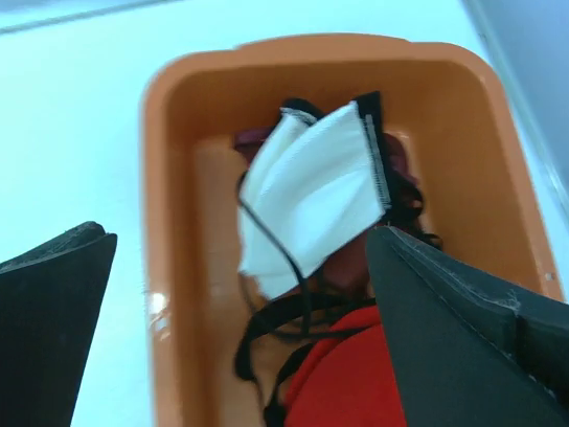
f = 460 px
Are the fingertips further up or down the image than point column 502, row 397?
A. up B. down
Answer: A
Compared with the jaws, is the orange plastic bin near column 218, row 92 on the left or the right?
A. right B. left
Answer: B
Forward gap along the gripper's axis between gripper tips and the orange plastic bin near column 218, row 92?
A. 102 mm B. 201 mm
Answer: B
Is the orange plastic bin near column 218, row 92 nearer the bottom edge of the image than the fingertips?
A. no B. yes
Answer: A
